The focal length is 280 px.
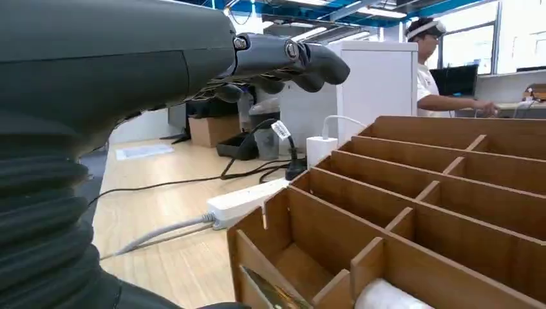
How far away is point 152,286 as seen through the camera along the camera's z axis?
27.7cm

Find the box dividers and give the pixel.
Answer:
(412, 212)

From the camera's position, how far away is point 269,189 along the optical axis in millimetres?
471

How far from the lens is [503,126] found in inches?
7.16

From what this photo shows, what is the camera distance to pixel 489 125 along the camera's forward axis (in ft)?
0.62

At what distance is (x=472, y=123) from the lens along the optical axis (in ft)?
0.64

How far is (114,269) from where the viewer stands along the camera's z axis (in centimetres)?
31.7

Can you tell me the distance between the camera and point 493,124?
18.6 centimetres
